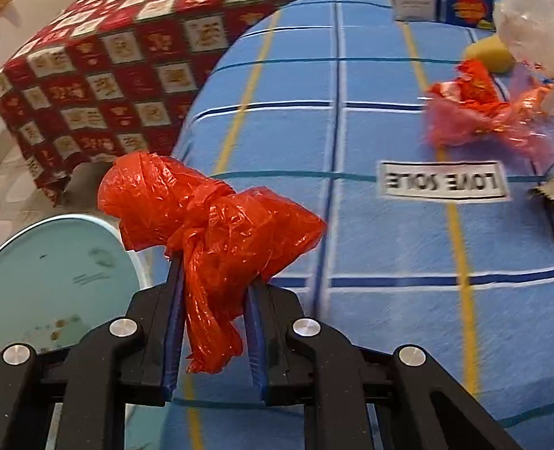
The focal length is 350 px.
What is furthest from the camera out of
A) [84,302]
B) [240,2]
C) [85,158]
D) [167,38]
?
[85,158]

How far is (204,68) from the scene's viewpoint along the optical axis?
688mm

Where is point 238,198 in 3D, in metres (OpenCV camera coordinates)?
(-0.012, -0.008, 0.109)

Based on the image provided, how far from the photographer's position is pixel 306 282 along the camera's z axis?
184 mm

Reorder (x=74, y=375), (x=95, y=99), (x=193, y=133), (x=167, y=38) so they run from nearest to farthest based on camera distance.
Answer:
(x=74, y=375) → (x=193, y=133) → (x=167, y=38) → (x=95, y=99)

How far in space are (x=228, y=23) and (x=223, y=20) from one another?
12 mm

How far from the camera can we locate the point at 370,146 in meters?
0.241

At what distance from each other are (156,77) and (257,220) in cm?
73.6

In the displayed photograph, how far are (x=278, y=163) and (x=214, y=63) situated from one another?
54.5 cm

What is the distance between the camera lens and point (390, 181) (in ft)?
0.724

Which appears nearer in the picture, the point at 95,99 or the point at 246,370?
the point at 246,370

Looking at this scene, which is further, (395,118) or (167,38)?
(167,38)

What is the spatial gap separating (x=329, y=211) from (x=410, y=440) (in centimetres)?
16.2

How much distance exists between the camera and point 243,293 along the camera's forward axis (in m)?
0.103

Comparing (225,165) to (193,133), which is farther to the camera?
(193,133)

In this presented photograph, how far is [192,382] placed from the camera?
0.646 ft

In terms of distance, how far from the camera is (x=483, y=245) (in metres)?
0.181

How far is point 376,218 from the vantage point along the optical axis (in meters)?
0.203

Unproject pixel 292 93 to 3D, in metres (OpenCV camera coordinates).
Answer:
(0.015, -0.111, 0.287)

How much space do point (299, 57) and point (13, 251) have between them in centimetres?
34.1

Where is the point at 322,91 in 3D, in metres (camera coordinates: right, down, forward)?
(0.042, -0.112, 0.284)

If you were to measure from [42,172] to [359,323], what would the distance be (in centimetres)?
115.3

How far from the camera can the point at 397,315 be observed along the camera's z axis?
0.539 feet
